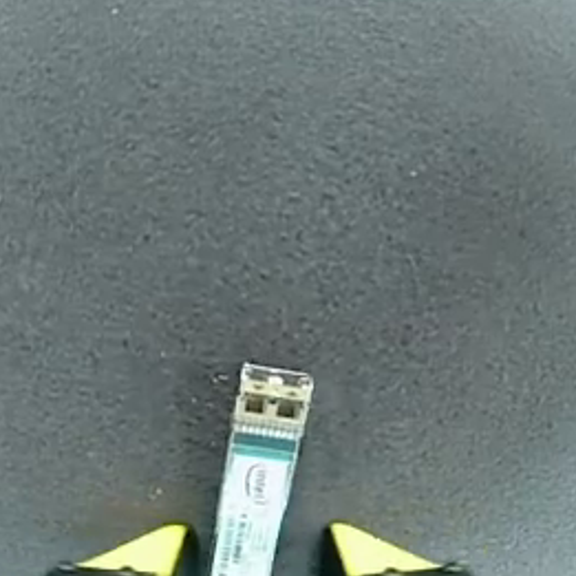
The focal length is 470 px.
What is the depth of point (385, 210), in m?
0.095
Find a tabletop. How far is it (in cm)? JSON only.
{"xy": [193, 122], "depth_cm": 9.1}
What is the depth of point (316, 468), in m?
0.098
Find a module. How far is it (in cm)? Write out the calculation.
Position in the image: (257, 475)
Edge pixels: (222, 483), (289, 497)
Size in pixels = √((289 - 222)² + (497 - 483)²) = 68 px
Actual size ≈ 1.4 cm
Distance from the camera = focal length · actual size / size in pixels = 470 · 1.4 / 68 = 9.7 cm
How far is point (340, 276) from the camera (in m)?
0.096
